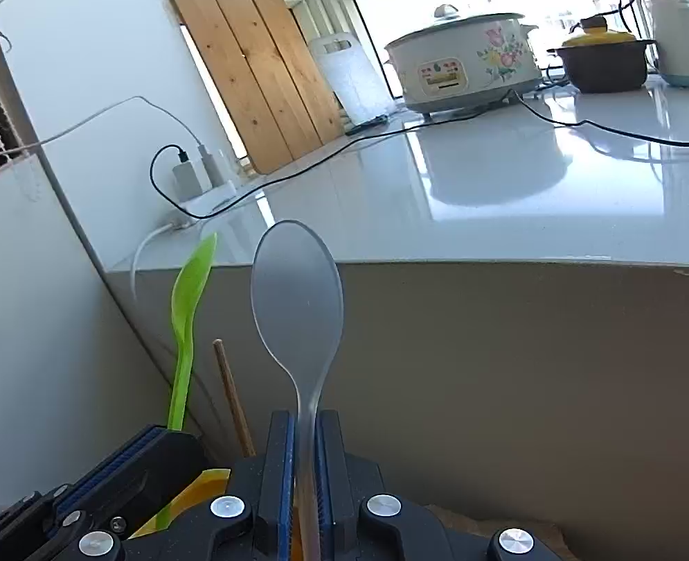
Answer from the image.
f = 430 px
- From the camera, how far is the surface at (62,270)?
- 48.1 cm
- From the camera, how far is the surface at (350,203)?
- 37.6 cm
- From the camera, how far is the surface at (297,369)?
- 12.7 cm
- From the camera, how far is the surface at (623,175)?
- 24.1 cm
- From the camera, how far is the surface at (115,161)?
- 52.7 cm
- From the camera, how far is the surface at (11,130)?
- 40.0 cm
